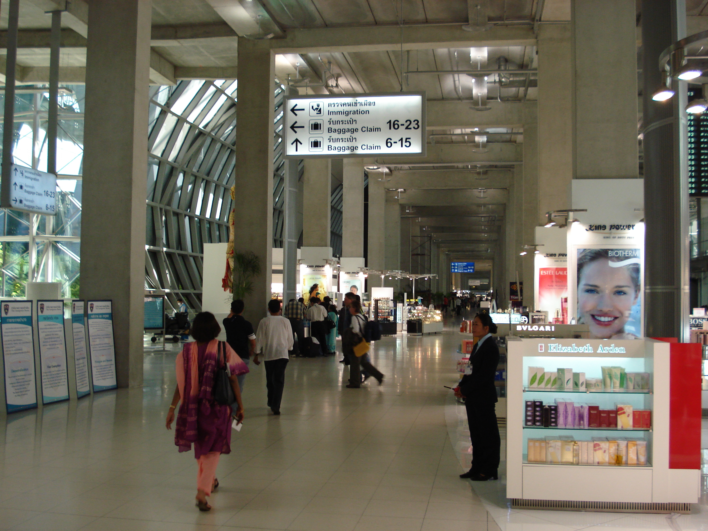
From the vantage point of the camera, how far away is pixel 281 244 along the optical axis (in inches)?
1400

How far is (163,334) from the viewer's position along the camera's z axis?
15828 millimetres

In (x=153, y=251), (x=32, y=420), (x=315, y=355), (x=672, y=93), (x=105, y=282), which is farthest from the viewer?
(x=153, y=251)

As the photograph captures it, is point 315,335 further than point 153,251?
No

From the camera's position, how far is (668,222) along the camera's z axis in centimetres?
620

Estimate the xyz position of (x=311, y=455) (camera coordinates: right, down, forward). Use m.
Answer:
(-0.38, 1.71, 5.73)

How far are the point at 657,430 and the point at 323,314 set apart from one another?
36.0 feet

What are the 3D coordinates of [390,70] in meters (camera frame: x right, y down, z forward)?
(1.06, -5.60, 18.28)

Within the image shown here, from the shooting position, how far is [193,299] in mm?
24594

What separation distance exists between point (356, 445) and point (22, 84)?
16734mm

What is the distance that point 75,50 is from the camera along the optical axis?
50.3 ft

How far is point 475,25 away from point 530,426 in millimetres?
10612

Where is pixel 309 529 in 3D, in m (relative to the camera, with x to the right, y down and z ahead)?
(-0.27, 1.61, 3.87)

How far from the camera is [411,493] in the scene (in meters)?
4.65

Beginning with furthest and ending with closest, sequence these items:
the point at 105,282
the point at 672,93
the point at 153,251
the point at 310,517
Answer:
the point at 153,251
the point at 105,282
the point at 672,93
the point at 310,517

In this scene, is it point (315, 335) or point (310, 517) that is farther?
point (315, 335)

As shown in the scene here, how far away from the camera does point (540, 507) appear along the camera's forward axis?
4379 mm

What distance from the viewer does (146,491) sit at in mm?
4617

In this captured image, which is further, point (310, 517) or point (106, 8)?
point (106, 8)

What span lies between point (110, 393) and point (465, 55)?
1298 centimetres

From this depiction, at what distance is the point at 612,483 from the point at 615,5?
791cm

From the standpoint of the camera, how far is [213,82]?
21484 millimetres

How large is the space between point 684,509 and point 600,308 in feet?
17.3
